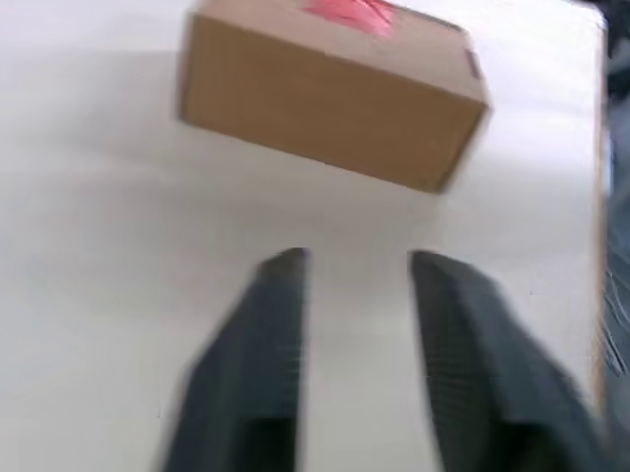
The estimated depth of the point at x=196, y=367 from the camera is 6.7 centimeters.
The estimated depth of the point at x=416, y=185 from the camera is 27.0 centimeters.
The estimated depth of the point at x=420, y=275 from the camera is 9.3 centimeters.
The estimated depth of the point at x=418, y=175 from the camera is 26.7 centimeters.
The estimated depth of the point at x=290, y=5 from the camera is 26.3 centimeters.
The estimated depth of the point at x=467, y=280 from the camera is 7.7 centimeters.
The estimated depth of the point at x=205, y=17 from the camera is 23.4 centimeters.
